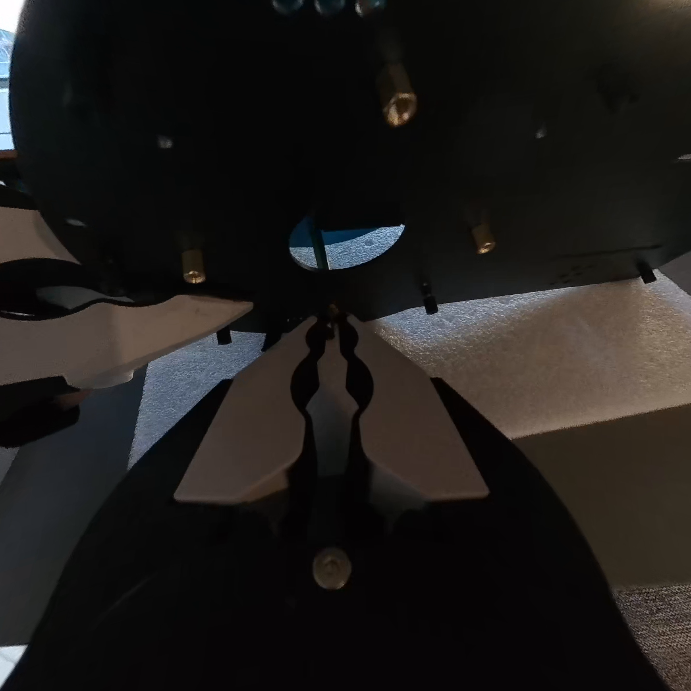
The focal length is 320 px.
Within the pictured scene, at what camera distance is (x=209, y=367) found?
16.4 centimetres

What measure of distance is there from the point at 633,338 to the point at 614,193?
101 mm

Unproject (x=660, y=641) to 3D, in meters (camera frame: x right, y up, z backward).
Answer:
(0.844, -0.794, -0.887)

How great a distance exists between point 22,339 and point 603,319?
258 mm

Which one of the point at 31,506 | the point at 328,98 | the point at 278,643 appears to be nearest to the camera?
the point at 278,643

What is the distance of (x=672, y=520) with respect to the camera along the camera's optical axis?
0.419ft

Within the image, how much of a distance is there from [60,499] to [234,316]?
0.340 ft

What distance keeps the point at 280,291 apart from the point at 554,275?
149 mm

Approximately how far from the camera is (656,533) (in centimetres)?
12.5

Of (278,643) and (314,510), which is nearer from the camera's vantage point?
(278,643)

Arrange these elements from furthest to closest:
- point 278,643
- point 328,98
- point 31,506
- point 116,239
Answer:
point 31,506, point 116,239, point 328,98, point 278,643

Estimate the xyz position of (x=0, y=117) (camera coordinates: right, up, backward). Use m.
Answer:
(-1.552, 1.024, -1.389)

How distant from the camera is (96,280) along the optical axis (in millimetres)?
105

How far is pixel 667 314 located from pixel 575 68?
0.614 ft

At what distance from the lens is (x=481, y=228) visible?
117 millimetres

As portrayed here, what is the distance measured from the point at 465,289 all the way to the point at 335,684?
16.4 centimetres

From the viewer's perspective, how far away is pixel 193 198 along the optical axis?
0.080 m

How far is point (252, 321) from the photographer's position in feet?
0.498

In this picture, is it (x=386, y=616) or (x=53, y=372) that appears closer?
(x=386, y=616)

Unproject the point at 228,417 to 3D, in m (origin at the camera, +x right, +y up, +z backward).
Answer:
(-0.030, -0.018, -0.082)

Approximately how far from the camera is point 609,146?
0.092 metres

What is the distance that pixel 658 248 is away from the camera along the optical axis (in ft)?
0.554

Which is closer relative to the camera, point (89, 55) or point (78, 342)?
point (89, 55)
